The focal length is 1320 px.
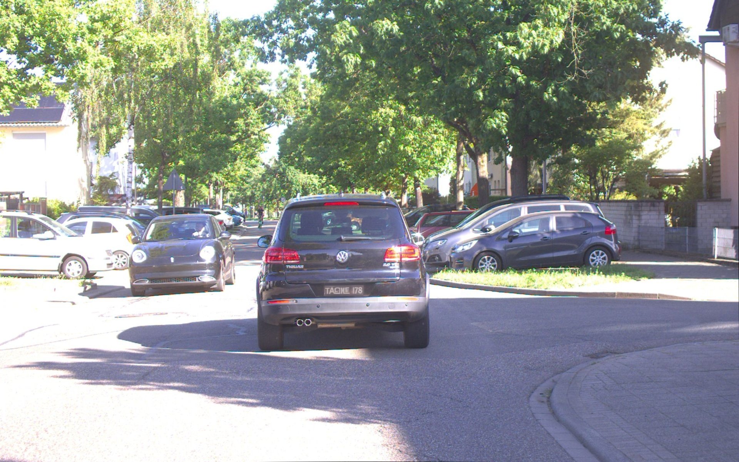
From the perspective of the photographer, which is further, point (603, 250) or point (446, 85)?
point (446, 85)

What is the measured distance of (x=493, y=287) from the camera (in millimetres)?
25986

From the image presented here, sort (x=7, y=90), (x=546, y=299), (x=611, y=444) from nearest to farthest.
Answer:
(x=611, y=444), (x=546, y=299), (x=7, y=90)

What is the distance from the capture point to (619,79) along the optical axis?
34012 mm

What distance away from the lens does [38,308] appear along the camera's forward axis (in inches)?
888

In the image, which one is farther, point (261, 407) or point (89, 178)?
point (89, 178)

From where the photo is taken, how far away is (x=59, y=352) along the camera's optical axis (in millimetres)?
14802

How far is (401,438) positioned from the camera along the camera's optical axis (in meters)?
9.01

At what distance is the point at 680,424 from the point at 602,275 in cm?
1615

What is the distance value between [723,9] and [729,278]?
15.5 meters

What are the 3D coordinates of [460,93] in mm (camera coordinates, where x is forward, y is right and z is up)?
(36600, 2605, 3664)

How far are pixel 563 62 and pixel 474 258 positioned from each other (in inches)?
294

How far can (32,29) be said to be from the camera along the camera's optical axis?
94.9 ft

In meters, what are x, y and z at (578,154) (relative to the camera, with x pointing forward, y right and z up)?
(47.12, 7.56, 2.54)

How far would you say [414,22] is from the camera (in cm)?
4043

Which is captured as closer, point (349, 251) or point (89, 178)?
point (349, 251)

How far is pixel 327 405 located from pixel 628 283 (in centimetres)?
1547

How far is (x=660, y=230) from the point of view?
127 ft

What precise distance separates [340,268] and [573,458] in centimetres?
506

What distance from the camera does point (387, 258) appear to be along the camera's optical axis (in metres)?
13.1

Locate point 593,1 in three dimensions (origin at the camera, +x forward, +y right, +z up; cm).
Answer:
(3383, 580, 572)

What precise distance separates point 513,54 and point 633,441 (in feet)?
86.0

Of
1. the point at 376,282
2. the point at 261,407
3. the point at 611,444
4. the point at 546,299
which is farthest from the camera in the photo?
the point at 546,299
